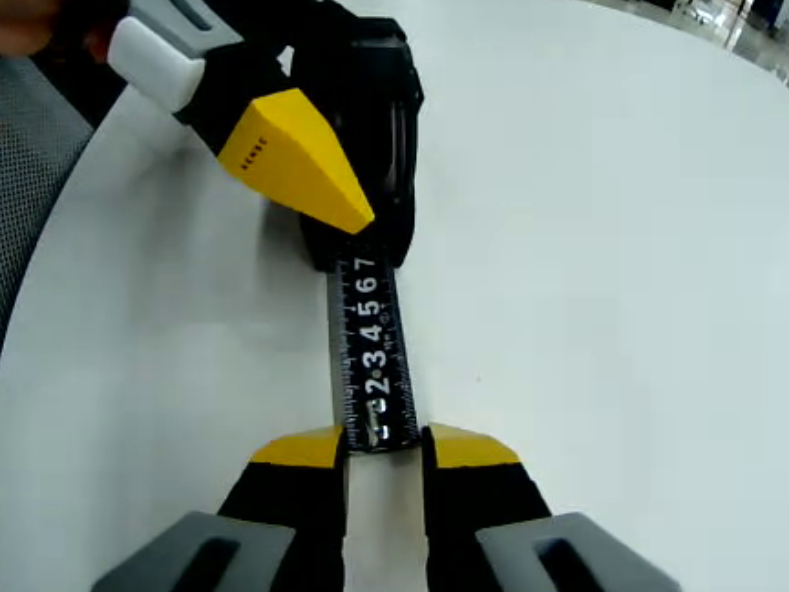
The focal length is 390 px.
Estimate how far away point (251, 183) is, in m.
0.116
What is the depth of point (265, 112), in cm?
10.2
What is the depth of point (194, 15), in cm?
10.0
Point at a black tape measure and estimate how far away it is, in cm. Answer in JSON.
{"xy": [380, 422], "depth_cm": 11.6}
